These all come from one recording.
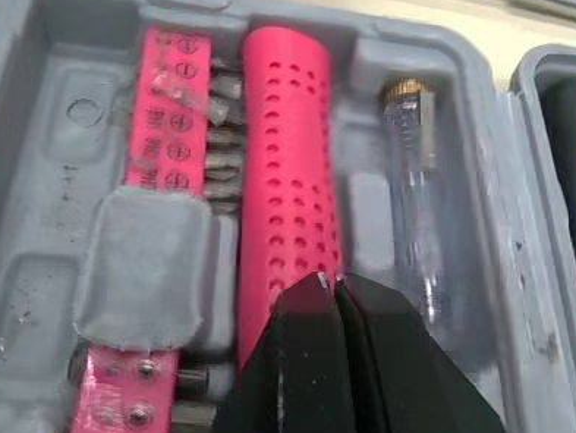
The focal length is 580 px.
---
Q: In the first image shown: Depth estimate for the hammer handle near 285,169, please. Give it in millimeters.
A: 122
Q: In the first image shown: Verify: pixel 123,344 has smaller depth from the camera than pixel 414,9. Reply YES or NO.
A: YES
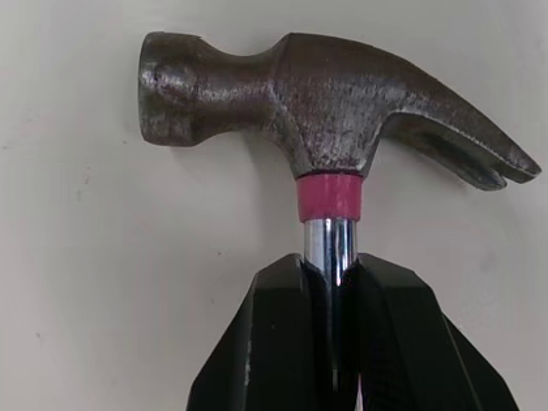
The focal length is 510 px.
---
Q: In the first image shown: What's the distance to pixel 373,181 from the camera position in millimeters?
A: 133
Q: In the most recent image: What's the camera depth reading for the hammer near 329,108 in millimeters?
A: 90
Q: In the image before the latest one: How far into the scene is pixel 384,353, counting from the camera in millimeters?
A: 71
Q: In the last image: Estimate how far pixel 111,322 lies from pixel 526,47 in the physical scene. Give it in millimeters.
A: 106
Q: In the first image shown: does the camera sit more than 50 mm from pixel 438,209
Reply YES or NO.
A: YES
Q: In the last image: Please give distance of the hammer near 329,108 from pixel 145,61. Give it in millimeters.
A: 33
